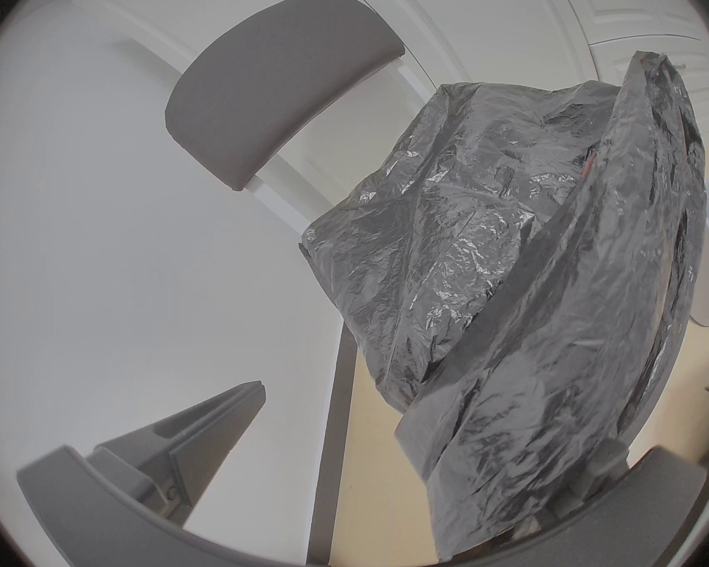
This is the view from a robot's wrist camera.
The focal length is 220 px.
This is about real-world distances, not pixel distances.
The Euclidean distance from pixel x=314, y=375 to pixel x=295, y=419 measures 5.8 in.
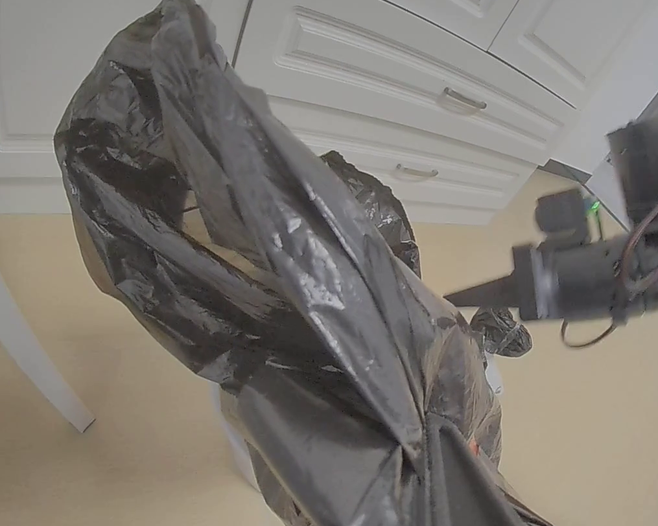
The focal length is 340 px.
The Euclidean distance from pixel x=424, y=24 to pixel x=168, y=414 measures 25.4 in.
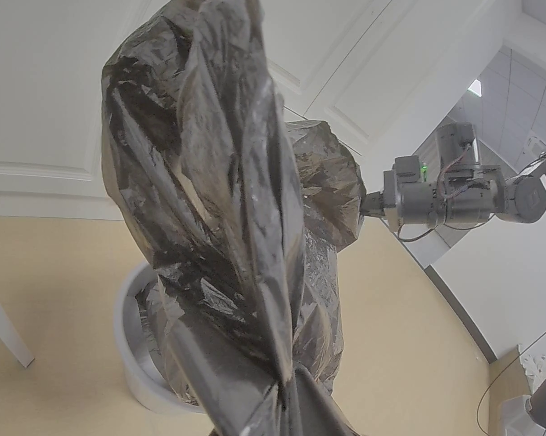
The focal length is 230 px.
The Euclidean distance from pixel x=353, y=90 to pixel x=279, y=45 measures 11.2 in.
